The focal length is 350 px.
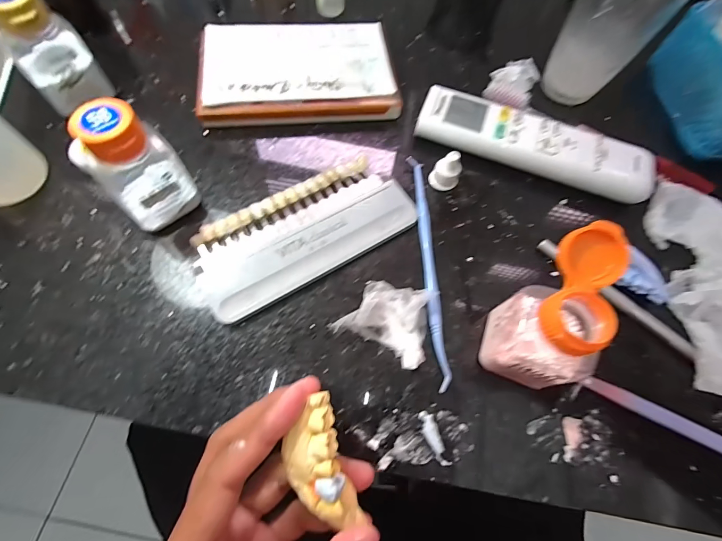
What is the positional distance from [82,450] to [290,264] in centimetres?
98.3

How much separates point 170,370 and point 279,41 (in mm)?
262

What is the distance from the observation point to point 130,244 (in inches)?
8.86

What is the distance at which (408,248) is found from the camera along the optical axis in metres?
0.240

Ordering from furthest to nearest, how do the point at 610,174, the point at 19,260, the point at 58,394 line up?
the point at 610,174 → the point at 19,260 → the point at 58,394

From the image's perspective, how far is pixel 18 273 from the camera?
0.690 feet

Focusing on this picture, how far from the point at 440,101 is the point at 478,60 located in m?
0.267

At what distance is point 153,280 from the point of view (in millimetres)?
216

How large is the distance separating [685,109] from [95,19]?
1.742 feet

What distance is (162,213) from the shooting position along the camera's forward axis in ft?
0.727

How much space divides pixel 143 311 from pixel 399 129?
0.225m

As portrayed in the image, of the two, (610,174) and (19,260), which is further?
(610,174)

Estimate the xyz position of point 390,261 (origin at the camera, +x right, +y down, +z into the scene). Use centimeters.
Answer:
(2.0, -0.6, 23.4)

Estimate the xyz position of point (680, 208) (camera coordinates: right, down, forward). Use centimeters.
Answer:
(23.8, -4.6, 25.7)

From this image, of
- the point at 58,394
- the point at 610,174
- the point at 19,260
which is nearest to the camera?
the point at 58,394

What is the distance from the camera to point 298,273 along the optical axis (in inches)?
8.68

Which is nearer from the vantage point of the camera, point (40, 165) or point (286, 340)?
point (286, 340)

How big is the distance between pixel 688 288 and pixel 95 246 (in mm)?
398

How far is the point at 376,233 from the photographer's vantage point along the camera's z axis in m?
0.236

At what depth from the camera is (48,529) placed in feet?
2.565

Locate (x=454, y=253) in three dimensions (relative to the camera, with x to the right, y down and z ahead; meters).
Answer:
(0.065, -0.012, 0.240)

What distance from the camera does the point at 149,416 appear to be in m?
0.186

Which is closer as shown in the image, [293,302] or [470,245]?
[293,302]
